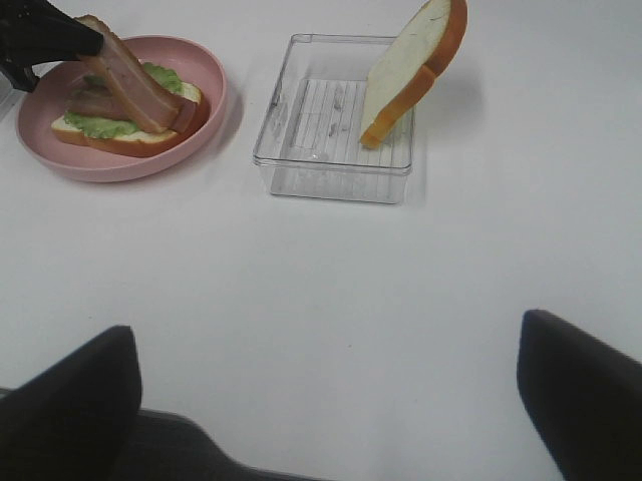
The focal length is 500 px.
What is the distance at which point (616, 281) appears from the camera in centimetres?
37.8

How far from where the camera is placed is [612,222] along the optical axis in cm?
41.0

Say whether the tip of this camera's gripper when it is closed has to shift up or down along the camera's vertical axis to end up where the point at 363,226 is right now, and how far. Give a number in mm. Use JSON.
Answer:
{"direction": "up", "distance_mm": 27}

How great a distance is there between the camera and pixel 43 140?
1.603 ft

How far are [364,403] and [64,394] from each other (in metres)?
0.270

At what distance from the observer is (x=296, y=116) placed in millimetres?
514

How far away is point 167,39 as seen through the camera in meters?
0.555

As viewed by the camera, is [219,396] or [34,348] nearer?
[219,396]

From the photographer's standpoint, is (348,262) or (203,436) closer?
(203,436)

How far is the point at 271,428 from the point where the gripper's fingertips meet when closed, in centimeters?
23.2

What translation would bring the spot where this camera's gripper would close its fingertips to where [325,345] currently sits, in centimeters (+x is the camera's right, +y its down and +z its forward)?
(0.3, 5.7, 23.8)

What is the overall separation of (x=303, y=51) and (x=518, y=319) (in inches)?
13.45

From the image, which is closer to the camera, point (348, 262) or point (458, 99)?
point (348, 262)

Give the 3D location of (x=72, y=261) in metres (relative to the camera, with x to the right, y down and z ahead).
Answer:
(-0.205, 0.032, 0.417)

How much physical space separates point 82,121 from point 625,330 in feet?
1.602

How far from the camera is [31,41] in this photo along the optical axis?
41.1 centimetres

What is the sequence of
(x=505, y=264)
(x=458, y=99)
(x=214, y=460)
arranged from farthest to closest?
(x=458, y=99), (x=505, y=264), (x=214, y=460)

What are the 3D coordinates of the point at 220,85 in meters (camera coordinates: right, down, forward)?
(-0.103, -0.139, 0.514)

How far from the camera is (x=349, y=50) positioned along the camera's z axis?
0.527 metres

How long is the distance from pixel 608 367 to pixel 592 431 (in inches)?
0.52

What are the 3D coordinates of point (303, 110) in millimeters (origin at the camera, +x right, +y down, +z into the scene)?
(-18, -115, 520)

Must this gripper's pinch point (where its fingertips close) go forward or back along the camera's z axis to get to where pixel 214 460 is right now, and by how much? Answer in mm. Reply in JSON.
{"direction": "forward", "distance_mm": 195}

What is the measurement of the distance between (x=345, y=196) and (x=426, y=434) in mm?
200

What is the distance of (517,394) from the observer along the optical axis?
33.0 centimetres

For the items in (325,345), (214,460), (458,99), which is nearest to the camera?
(214,460)

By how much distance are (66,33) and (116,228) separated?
166 millimetres

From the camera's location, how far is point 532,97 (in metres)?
0.512
